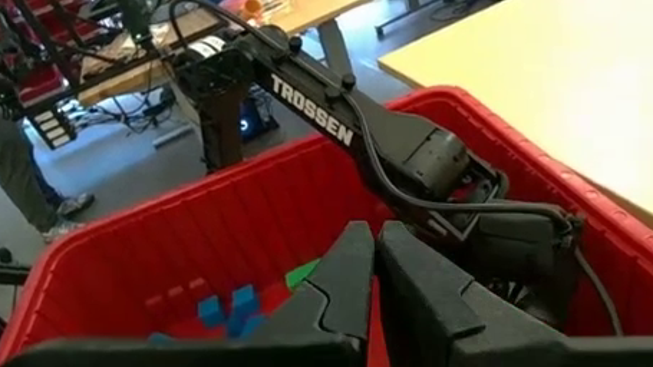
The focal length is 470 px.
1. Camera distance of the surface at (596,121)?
71.0 centimeters or so.
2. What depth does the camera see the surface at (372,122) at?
Estimated at 38.3 centimeters.
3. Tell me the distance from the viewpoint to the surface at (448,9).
339.8 centimeters.
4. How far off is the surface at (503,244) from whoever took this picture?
It's roughly 34.6 centimeters from the lens.
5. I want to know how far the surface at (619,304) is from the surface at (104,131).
Around 379.2 centimeters, point to point.
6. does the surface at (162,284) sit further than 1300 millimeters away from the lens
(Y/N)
N
